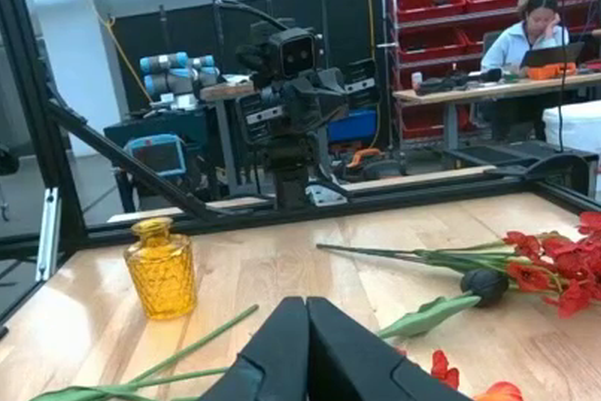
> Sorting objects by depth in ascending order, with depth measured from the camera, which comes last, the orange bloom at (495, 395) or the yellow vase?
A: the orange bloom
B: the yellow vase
B
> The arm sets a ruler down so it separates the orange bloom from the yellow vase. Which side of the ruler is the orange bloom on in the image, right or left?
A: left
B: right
B
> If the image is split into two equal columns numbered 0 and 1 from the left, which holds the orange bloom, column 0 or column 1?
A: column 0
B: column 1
B
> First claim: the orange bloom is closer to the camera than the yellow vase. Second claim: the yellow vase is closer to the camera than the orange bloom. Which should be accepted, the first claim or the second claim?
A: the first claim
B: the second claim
A
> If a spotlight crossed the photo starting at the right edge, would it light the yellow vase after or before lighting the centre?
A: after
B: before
A
